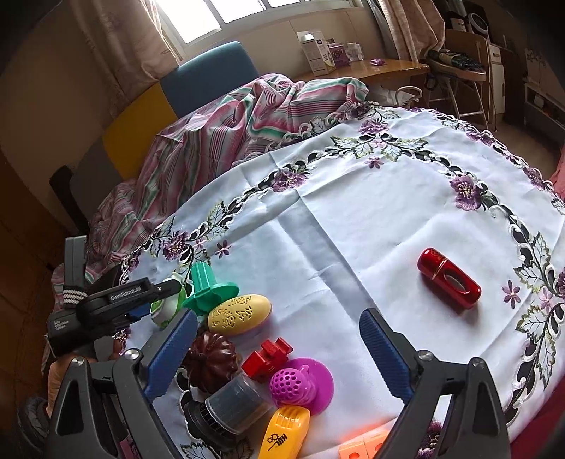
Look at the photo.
which is deeper point [327, 310] or point [384, 341]
Reply in plain English. Point [327, 310] is further.
Report the depth value at point [107, 276]. No need to be exact. Reply in plain English. 46 cm or so.
For my depth test, please say which of point [345, 381] and point [300, 356] is the farther object. Reply in plain English. That's point [300, 356].
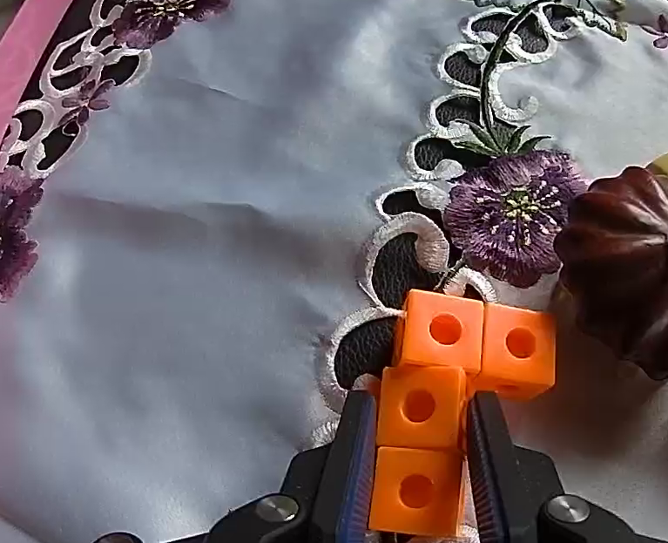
which is deeper point [521, 398] or point [285, 31]
Reply in plain English. Point [285, 31] is further.
Report the depth value at point [158, 528]. No need to be exact. Reply in plain English. 12 cm or so.
For my depth test, please say which of point [483, 191] and point [482, 59] is the farther object. Reply in plain English. That's point [482, 59].
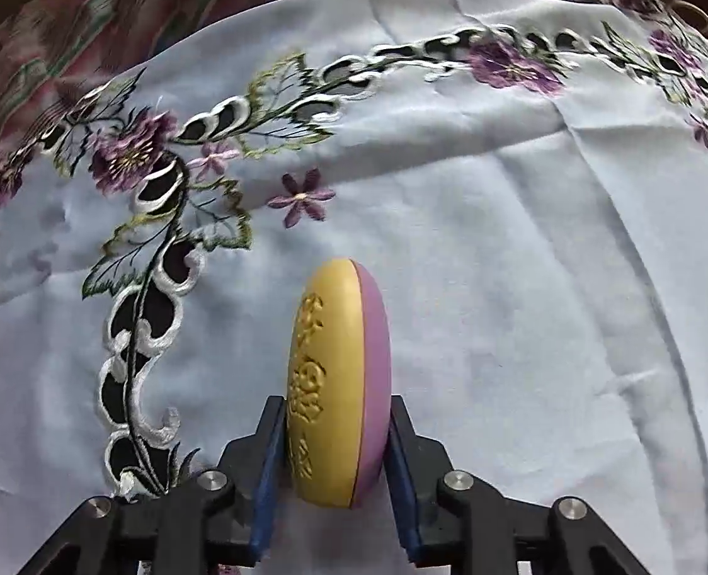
which is deeper point [269, 111] or point [430, 249]
Reply in plain English. Point [269, 111] is further.
Report the depth value at point [474, 212]. No need to be exact. Reply in plain English. 15 cm or so.
For my depth test, please say which of point [197, 220] and point [595, 443] is the farther object. Reply in plain English. That's point [197, 220].
